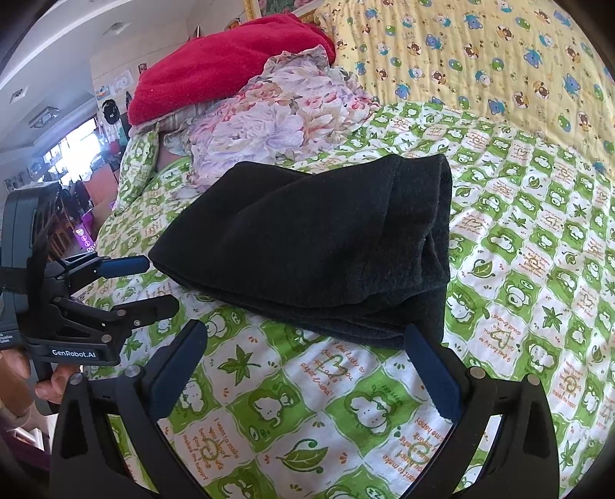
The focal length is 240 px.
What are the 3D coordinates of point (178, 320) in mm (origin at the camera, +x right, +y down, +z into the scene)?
(-109, 58, 177)

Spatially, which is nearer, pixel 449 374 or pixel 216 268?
pixel 449 374

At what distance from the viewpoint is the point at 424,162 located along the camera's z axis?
12.7 centimetres

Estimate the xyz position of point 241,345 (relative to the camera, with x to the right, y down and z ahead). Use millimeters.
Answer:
(-46, 66, 157)

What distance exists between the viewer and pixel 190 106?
1.321 ft

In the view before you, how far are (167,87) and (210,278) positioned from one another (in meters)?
0.436

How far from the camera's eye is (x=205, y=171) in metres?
0.374

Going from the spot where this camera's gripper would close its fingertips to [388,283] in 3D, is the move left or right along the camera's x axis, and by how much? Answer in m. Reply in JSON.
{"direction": "right", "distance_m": 0.040}

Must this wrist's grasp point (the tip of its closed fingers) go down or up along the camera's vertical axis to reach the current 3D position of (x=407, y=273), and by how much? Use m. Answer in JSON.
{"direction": "up", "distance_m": 0.027}

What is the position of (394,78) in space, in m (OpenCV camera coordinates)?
(0.184, -0.362, 0.366)

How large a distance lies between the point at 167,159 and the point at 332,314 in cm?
54.8

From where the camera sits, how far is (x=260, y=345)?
15.5 cm

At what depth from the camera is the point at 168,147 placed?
457 millimetres

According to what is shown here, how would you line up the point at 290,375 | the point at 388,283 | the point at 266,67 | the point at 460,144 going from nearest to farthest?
the point at 388,283 → the point at 290,375 → the point at 460,144 → the point at 266,67

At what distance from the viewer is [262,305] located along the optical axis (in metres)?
0.153

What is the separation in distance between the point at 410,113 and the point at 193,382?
0.519 m

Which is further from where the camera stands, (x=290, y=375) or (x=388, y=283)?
(x=290, y=375)

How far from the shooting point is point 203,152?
38.5 centimetres

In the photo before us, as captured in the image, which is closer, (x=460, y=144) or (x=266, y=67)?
(x=460, y=144)

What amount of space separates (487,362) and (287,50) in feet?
2.014

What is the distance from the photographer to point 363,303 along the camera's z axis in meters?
0.123

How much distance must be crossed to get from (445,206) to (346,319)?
0.092 meters

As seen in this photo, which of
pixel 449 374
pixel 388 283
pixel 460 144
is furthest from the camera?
pixel 460 144

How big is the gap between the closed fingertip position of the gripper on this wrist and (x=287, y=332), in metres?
0.039

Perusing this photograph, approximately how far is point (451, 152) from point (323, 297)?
31.4 centimetres

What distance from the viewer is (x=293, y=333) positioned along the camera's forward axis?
0.523 feet

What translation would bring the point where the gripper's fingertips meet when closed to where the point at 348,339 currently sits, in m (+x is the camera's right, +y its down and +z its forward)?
(0.027, 0.019, 0.016)
